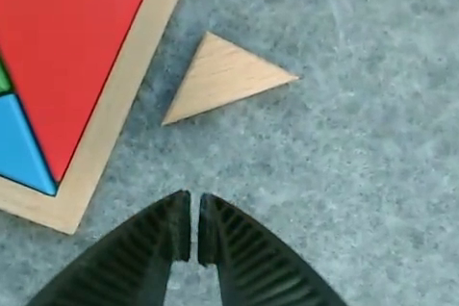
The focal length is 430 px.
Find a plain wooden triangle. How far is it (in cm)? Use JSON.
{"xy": [225, 74], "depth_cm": 14.1}
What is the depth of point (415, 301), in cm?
16.0
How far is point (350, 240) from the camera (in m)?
0.156
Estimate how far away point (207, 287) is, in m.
0.152
